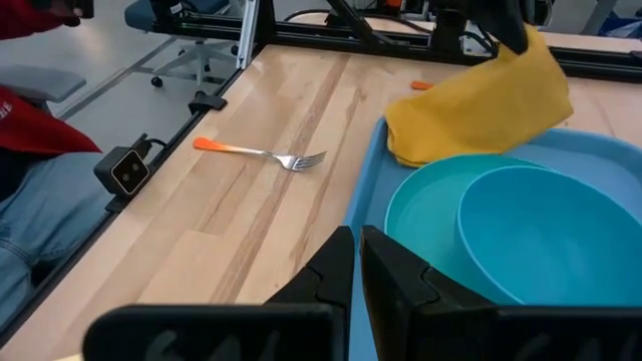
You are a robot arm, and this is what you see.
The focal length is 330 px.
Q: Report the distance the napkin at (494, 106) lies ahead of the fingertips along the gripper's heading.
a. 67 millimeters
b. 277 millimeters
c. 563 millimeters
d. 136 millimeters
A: b.
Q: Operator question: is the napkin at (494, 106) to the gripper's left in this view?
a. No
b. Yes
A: a.
